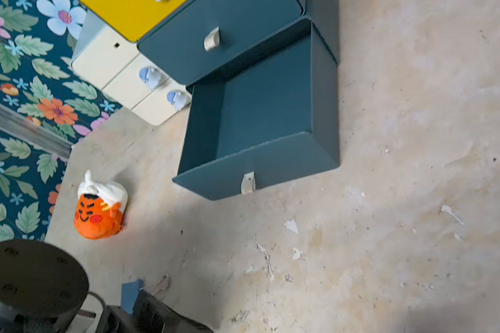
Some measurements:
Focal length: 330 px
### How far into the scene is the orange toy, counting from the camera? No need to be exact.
The depth is 0.53 m.

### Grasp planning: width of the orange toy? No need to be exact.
About 0.08 m across.

